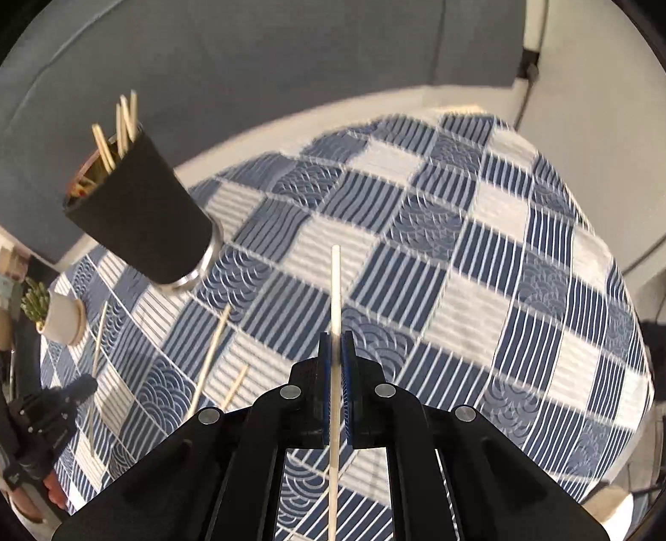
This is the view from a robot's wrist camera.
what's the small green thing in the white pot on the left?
it's a little potted plant that looks like a succulent.
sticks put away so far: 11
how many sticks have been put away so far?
11 sticks have been put away so far.
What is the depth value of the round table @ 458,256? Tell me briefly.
It's 24.1 centimetres away.
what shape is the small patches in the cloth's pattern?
the patches are roughly square.
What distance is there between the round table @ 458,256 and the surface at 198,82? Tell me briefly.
About 39.5 centimetres apart.
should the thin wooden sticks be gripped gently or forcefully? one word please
gently
